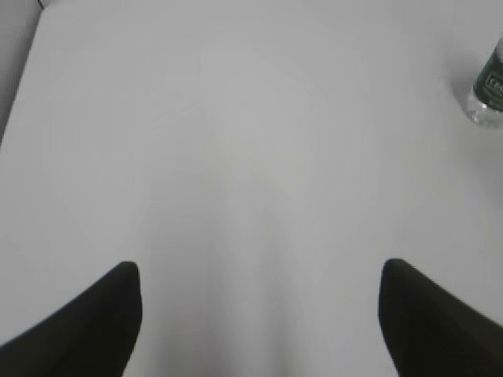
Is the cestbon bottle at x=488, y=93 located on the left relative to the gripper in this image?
nope

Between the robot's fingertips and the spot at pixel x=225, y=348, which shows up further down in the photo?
the spot at pixel x=225, y=348

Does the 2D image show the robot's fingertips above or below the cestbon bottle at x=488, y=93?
below

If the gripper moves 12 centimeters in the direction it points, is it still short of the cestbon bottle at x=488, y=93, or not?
yep

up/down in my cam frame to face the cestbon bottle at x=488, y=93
up

